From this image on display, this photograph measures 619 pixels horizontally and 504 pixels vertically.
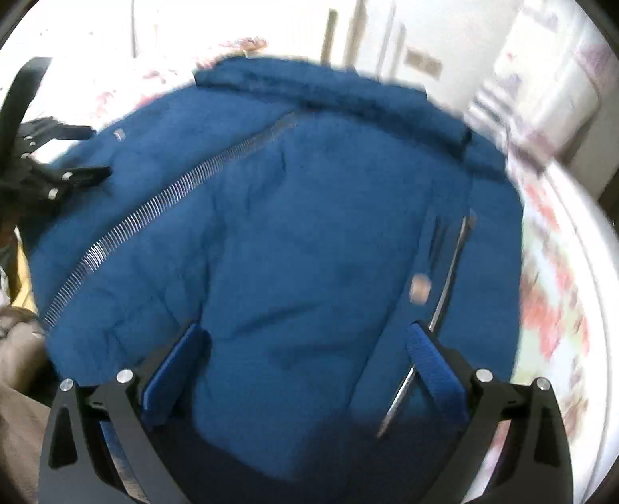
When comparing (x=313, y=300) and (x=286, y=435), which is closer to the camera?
(x=286, y=435)

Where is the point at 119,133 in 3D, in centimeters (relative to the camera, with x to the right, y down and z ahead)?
(-22.9, -14.4, 20.5)

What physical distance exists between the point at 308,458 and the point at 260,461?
19mm

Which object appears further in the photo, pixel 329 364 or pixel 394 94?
pixel 394 94

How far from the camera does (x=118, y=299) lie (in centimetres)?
9.4

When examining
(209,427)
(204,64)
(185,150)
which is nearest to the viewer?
(209,427)

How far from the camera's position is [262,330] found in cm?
10.1

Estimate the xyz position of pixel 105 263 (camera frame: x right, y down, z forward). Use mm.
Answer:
(-115, 6, 104)

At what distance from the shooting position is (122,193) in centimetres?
13.8

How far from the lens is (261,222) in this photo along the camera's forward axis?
137 mm

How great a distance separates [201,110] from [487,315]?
32.6cm

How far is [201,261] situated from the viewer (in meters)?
0.117

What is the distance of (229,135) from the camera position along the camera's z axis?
0.644ft

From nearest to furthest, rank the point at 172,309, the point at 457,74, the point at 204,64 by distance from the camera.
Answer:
1. the point at 172,309
2. the point at 204,64
3. the point at 457,74

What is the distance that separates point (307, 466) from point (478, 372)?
0.241 feet

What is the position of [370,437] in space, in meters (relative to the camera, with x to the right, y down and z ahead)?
(0.027, 0.079, 0.082)

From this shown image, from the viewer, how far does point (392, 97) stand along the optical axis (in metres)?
0.232

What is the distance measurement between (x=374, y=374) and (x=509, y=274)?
0.425 ft

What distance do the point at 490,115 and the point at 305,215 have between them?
2.947 ft

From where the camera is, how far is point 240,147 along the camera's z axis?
0.185 meters

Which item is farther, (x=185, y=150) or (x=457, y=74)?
(x=457, y=74)

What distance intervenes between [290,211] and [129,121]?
27.6 cm

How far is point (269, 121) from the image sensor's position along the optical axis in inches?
8.66
